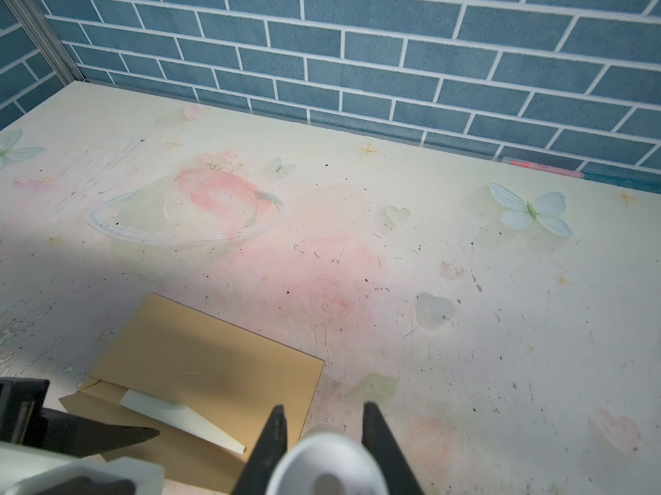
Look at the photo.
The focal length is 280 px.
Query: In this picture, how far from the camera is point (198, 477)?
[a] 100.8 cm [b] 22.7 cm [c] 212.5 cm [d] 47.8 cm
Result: b
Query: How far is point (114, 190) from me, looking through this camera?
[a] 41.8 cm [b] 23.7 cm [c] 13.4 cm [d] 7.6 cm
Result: a
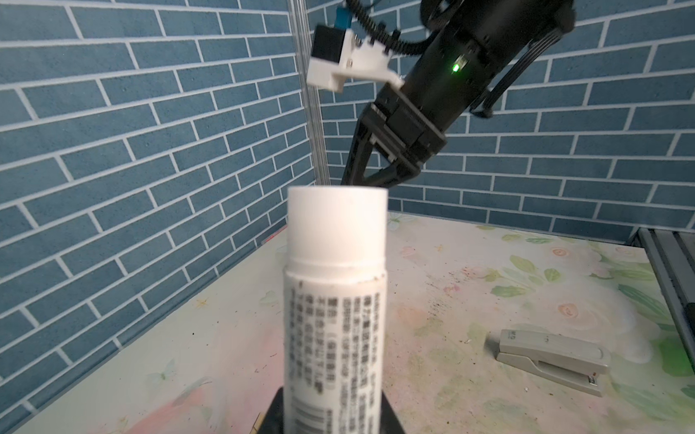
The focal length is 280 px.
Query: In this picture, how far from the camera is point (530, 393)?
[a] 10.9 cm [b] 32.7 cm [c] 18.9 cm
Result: b
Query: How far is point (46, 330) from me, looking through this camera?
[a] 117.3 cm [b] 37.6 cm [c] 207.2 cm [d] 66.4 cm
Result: b
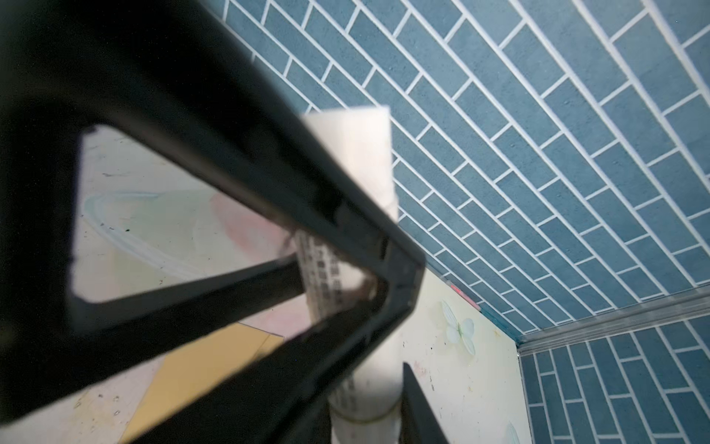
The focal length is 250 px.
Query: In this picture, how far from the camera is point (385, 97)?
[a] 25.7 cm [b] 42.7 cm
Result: b
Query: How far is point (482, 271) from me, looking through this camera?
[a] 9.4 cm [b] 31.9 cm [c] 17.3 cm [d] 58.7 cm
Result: d
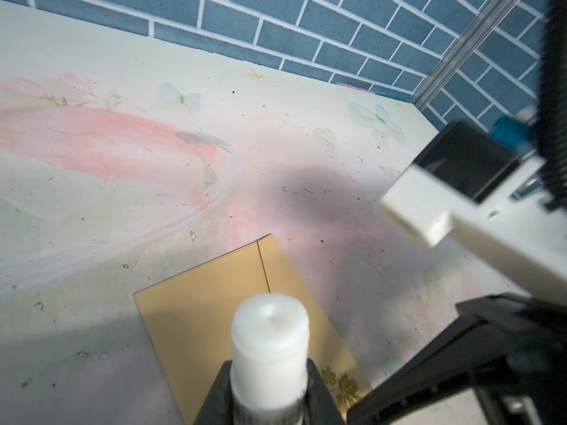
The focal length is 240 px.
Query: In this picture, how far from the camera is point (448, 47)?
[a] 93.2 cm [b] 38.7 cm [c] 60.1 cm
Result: c
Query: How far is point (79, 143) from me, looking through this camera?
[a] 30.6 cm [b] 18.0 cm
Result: b
